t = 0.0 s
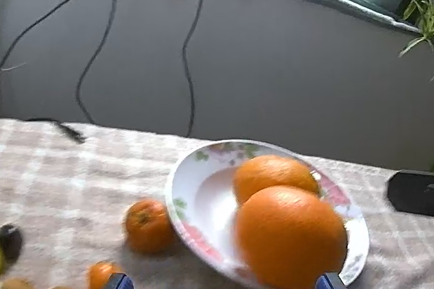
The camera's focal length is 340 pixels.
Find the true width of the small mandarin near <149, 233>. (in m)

Around 0.035m.

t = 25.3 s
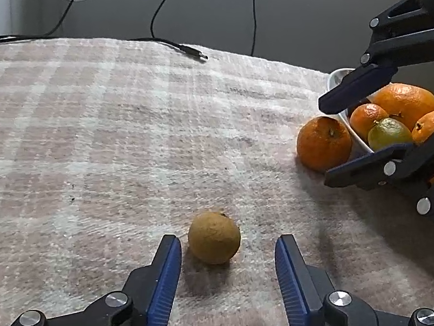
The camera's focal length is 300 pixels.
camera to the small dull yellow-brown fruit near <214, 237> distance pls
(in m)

Around 0.132m.

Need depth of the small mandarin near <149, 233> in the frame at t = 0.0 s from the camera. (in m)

Around 0.234m.

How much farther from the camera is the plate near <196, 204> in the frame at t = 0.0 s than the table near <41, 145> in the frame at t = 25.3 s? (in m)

0.123m.

